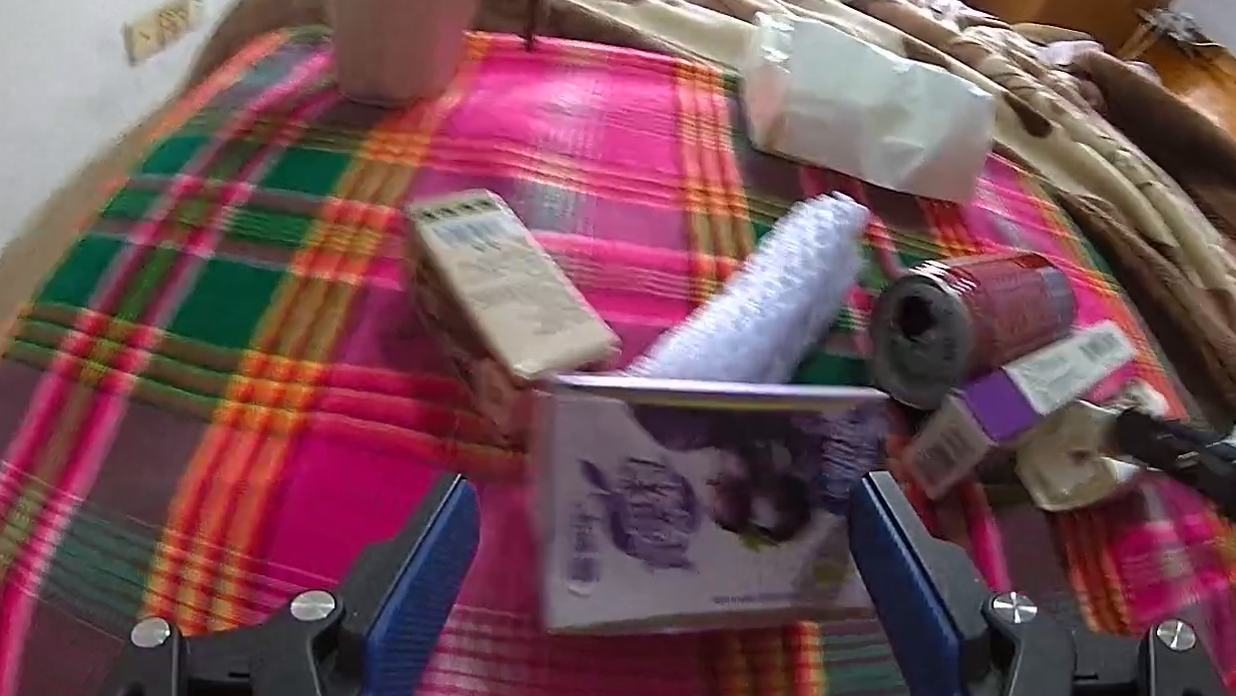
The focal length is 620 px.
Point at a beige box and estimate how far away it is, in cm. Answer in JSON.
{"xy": [511, 293], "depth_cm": 15.8}
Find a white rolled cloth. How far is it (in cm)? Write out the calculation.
Pixel: (770, 298)
Edge pixels: (732, 278), (806, 354)
Apparent size = √((806 - 732)² + (354 - 278)²) = 106 px
True size ≈ 3.3 cm
Depth = focal length · true size / apparent size = 620 · 3.3 / 106 = 19.3 cm
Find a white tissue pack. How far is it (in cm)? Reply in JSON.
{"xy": [870, 113], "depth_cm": 28.9}
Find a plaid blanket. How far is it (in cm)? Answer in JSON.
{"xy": [172, 392], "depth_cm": 13.8}
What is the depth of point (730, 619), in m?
0.115
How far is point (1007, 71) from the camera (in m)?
0.745
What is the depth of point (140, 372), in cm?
13.8
